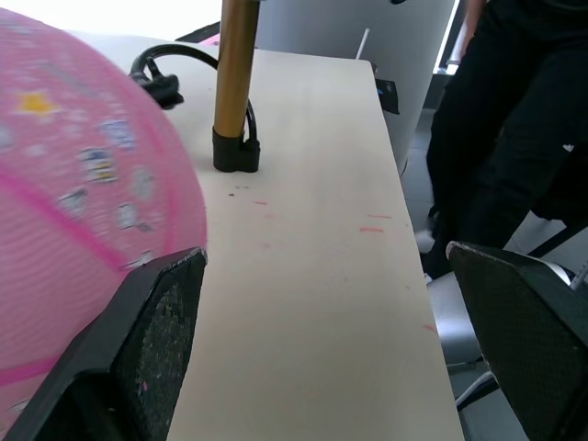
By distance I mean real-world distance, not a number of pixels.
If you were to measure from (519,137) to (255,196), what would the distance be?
30.78 inches

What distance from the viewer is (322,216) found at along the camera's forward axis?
0.324m

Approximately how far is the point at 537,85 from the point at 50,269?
103.1 centimetres

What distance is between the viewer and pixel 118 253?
0.302ft

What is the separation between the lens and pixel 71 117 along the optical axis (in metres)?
0.093

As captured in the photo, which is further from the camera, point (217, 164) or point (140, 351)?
point (217, 164)

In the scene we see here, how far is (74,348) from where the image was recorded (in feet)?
0.190

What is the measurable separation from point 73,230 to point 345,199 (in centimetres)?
28.2

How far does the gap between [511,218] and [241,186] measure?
2.622ft

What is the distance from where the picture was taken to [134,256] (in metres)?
0.096

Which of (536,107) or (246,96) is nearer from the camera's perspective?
(246,96)

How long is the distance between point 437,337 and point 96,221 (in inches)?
8.57

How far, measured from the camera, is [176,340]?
77 millimetres

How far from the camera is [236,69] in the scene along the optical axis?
0.929 feet

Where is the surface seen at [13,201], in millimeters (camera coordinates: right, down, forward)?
(-60, -4, 76)

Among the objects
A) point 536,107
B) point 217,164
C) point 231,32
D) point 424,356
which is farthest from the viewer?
point 536,107

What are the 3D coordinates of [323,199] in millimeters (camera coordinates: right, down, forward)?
(26, -20, 344)

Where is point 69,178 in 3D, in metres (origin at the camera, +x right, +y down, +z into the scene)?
(-0.054, -0.010, 0.086)

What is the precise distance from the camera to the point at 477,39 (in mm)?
896

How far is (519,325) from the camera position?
72mm

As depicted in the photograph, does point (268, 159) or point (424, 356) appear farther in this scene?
point (268, 159)

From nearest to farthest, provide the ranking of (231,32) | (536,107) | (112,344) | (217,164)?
(112,344) → (231,32) → (217,164) → (536,107)

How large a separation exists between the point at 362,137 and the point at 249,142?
167 millimetres
